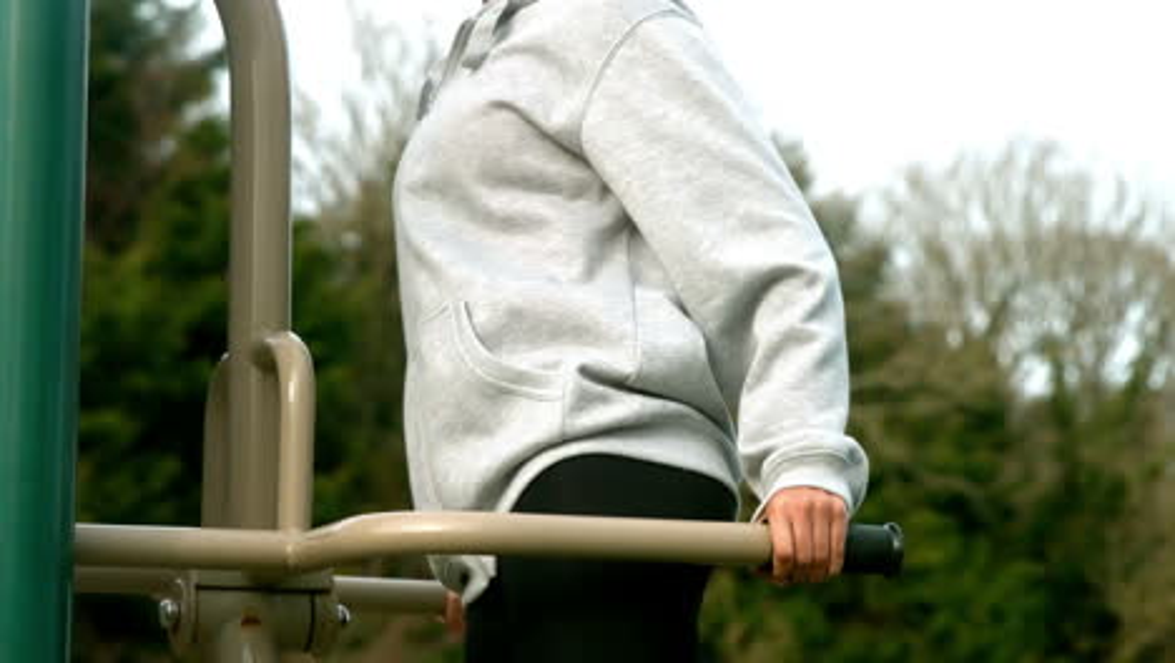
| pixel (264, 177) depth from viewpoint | 380 cm |
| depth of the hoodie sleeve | 342 cm |
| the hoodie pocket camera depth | 341 cm |
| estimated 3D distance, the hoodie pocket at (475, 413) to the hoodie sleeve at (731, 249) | 33 cm |
